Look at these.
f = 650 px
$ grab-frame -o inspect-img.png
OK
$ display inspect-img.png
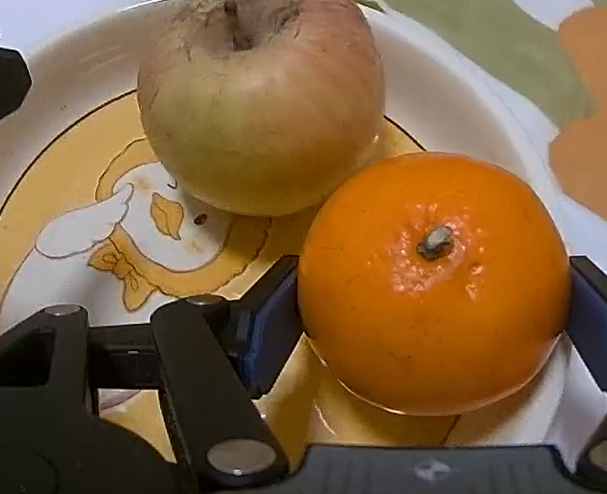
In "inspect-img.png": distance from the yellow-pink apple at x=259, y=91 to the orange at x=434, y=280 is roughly 7.1 cm
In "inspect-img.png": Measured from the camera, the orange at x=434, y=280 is 11.3 cm away.
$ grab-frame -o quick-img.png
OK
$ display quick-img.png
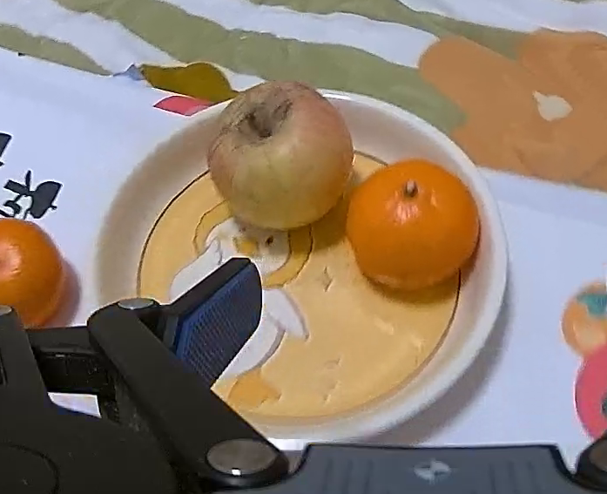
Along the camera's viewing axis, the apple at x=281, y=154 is 29.4 cm out.
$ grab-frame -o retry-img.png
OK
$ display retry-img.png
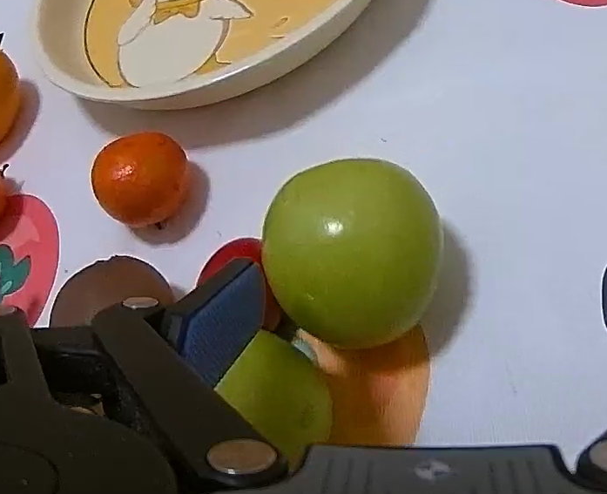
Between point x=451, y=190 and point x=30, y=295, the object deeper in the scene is point x=30, y=295.
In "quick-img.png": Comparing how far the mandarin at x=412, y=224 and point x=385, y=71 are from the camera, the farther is point x=385, y=71.
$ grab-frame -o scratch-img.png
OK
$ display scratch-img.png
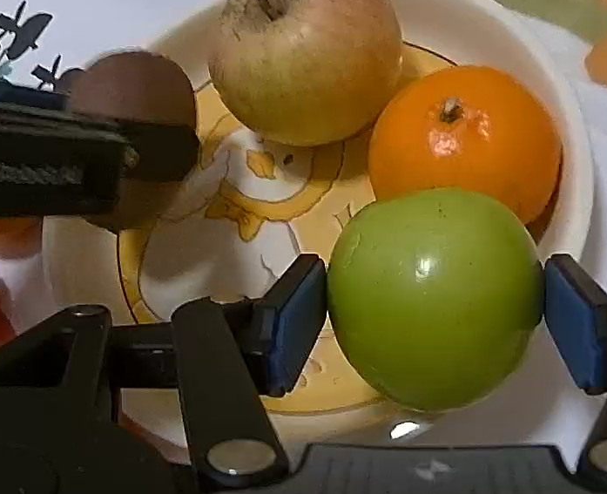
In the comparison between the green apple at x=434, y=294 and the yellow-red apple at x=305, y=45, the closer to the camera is the green apple.
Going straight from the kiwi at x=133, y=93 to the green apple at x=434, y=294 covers 13.4 cm.
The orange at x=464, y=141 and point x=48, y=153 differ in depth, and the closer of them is point x=48, y=153.
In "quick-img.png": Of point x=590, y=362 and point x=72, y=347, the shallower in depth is point x=72, y=347.
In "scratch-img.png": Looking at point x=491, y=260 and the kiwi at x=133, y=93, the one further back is the kiwi at x=133, y=93.
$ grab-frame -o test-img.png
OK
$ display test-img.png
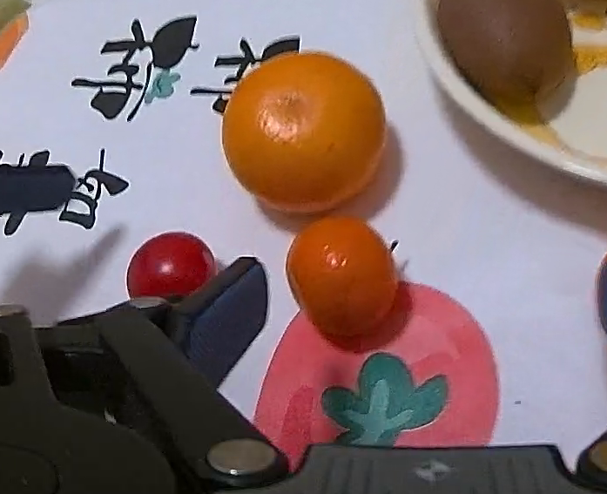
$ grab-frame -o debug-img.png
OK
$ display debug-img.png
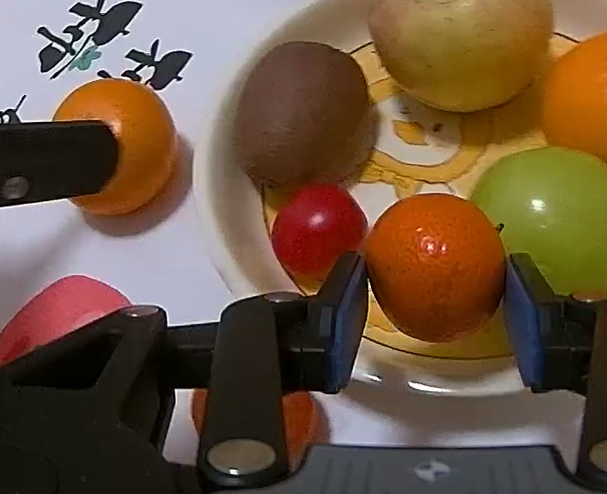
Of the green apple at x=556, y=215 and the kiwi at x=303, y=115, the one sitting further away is the kiwi.
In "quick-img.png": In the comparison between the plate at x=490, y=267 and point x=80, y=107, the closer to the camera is the plate at x=490, y=267.
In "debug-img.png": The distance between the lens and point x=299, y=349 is 10.1 cm.
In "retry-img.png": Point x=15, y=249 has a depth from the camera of 27.8 cm.
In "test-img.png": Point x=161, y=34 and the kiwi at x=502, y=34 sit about 18.9 cm from each other.
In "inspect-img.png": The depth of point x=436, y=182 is 12.2 cm.
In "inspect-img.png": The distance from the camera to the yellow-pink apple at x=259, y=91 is 15.7 cm.
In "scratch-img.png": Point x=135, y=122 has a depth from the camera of 18.5 cm.
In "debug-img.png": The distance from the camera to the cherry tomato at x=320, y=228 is 21.9 cm.
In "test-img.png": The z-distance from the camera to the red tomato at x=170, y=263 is 22.1 cm.
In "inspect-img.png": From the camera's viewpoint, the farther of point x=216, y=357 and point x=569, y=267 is point x=569, y=267.
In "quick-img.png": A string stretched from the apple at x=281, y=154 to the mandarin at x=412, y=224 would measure 6.7 cm.
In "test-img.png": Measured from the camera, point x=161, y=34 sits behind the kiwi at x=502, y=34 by 11.5 cm.
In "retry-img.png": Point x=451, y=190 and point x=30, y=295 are 18.0 cm apart.
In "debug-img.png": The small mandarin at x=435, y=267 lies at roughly 13.2 cm from the camera.
